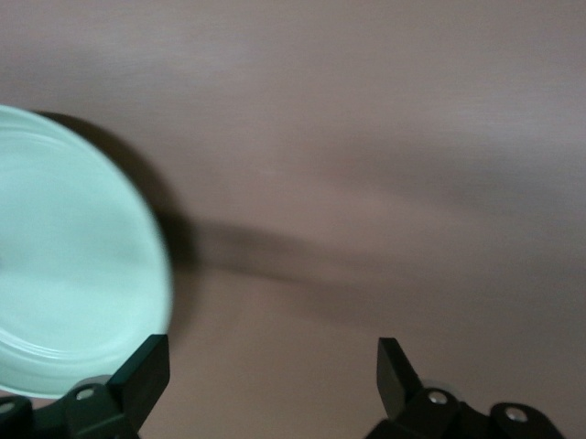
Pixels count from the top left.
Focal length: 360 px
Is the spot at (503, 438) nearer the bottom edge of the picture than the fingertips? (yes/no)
Yes.
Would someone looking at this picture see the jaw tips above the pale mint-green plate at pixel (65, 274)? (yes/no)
No.
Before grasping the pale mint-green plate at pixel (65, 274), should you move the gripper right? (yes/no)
no
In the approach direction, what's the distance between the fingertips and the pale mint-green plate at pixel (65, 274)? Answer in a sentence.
Measured along the approach axis, the fingertips are short of the pale mint-green plate at pixel (65, 274) by 0.080 m.
